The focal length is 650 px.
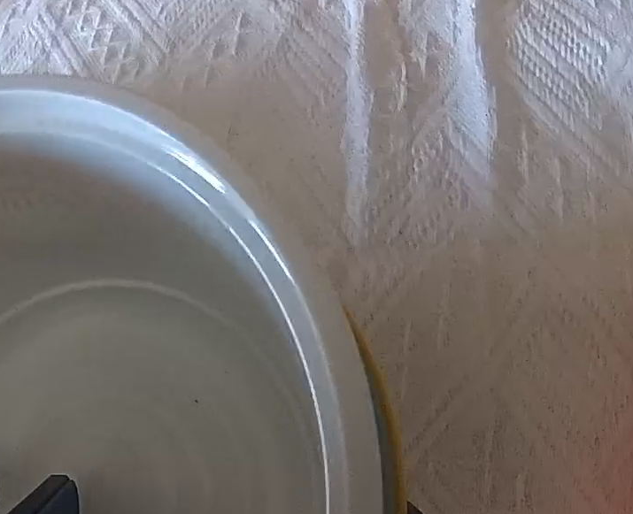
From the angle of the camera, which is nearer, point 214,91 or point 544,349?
point 544,349

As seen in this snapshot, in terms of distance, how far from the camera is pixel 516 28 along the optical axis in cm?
21.9

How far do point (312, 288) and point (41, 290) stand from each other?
7.9 cm

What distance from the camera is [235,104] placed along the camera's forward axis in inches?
9.58

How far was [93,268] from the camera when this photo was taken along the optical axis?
13.0cm

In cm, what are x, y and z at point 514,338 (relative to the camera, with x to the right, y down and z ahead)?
(5.7, 2.2, 18.2)

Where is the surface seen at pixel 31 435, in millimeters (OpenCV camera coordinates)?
(-64, 40, 135)

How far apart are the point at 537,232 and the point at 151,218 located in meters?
0.122

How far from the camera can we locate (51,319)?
0.136 metres

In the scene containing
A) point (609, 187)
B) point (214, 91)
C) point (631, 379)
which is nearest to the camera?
point (631, 379)

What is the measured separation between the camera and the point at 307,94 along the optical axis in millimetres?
235

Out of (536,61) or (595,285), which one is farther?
(536,61)

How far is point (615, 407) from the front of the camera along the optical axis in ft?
0.546

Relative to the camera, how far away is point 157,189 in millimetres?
103

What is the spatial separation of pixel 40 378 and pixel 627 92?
194mm

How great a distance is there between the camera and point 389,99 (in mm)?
223

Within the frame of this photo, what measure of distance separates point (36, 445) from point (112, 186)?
0.219ft

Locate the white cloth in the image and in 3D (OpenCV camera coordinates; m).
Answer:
(514, 108), at (0.066, -0.049, 0.208)
